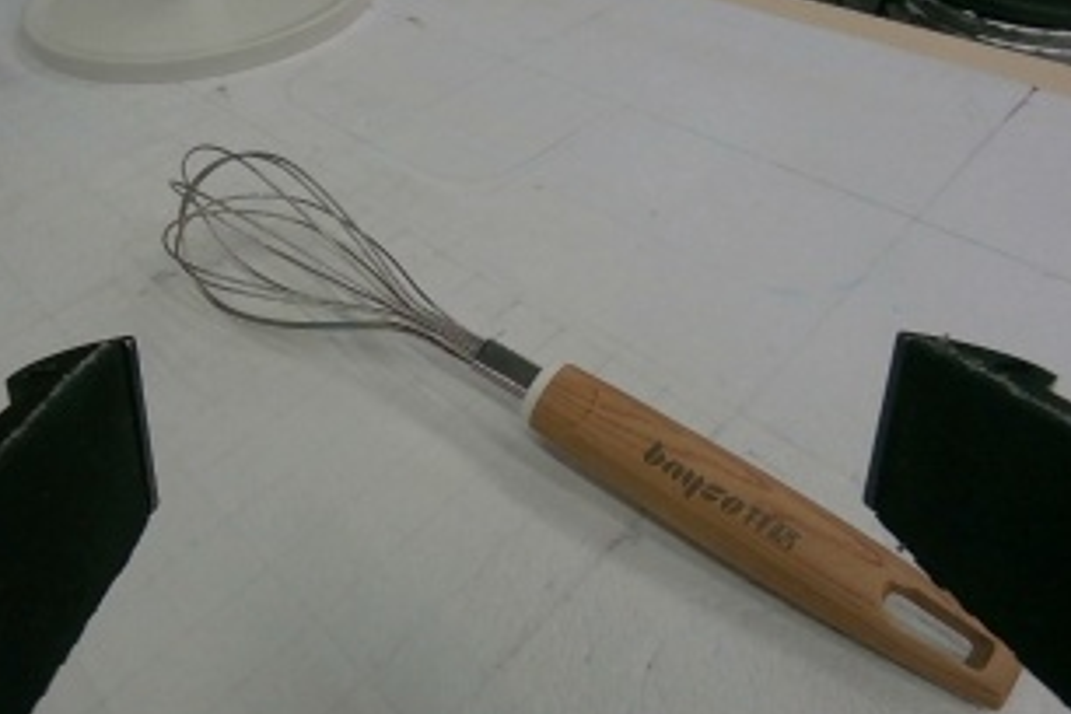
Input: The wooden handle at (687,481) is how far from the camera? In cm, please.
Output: 18.4 centimetres
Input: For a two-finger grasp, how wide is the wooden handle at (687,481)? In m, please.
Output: 0.022 metres
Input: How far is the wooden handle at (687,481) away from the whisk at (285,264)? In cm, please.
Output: 16.5 centimetres
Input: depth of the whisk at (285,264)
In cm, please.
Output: 28.4 centimetres
